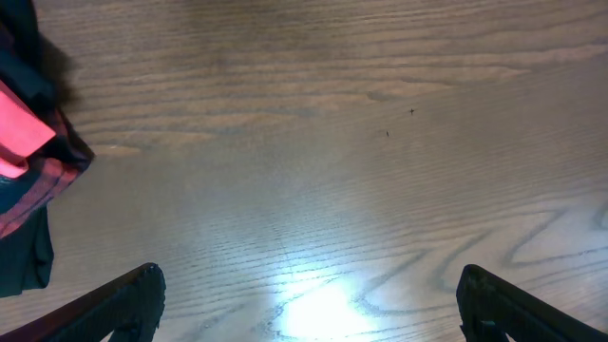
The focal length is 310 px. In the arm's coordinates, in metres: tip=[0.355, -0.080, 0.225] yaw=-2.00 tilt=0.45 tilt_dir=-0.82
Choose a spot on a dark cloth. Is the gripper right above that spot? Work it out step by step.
Dark cloth: at (58, 162)
Where the gripper would land: (265, 193)
Gap right in the picture ≈ -0.172 m
Gap up in the picture ≈ 0.031 m
Picture right, in the arm's axes = (cos(yaw), sin(yaw)) = (cos(-2.00), sin(-2.00)) = (-0.416, -0.909)
Picture up, in the arm's axes = (-sin(yaw), cos(yaw)) = (0.909, -0.416)
Move = gap right * picture right + gap up * picture up = -0.172 * (-0.416, -0.909) + 0.031 * (0.909, -0.416) = (0.100, 0.143) m
Target = tip + move = (0.355, -0.080) + (0.100, 0.143) = (0.455, 0.063) m
Distance to move = sqrt(0.100^2 + 0.143^2) = 0.174 m
Lined up (within 0.02 m)? 0.174 >= 0.02, so no
